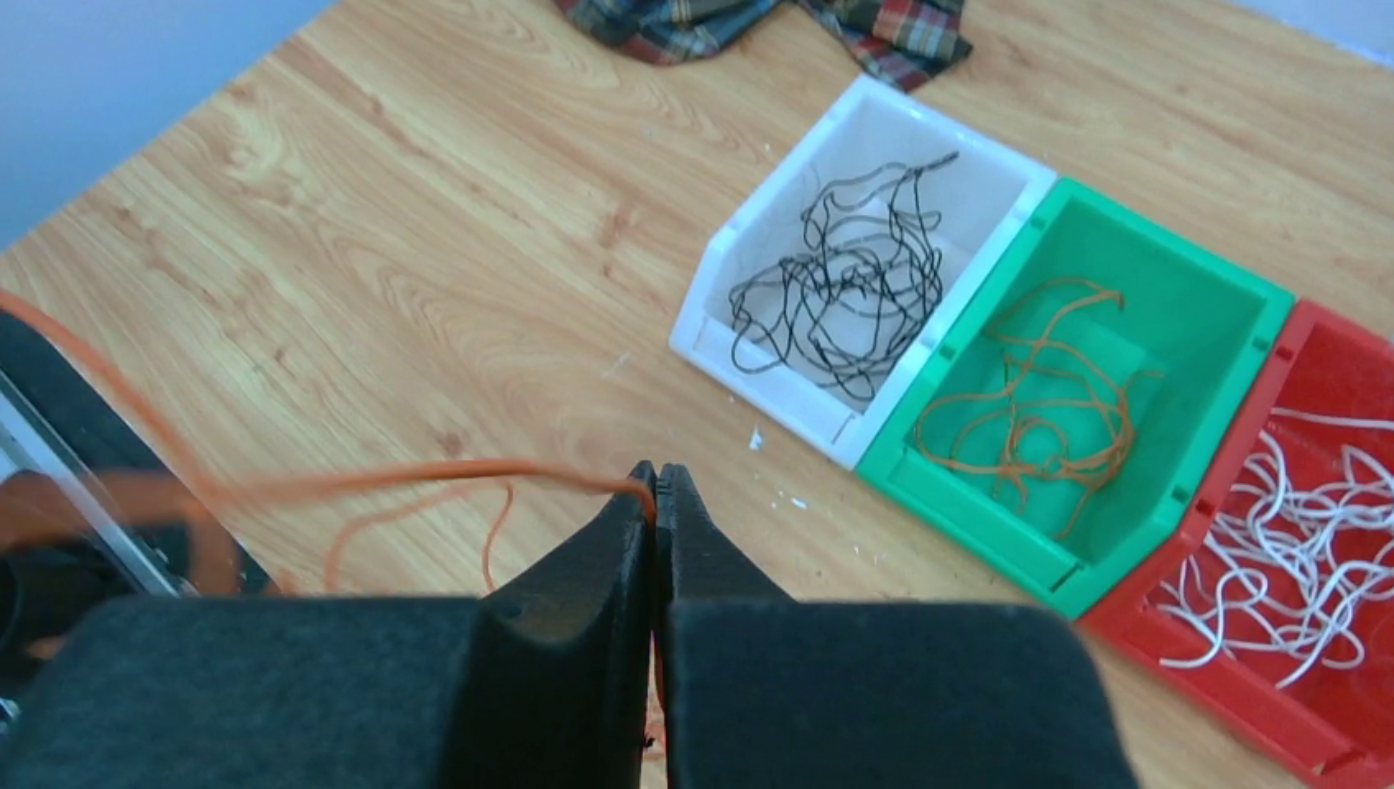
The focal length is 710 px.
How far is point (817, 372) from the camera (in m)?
0.409
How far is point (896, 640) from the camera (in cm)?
3.3
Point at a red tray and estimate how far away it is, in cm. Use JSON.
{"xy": [1319, 722], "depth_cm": 29.1}
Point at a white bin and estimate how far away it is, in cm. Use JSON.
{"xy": [878, 130], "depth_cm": 39.8}
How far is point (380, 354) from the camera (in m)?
0.430
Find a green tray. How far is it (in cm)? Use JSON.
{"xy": [1192, 329], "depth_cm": 36.6}
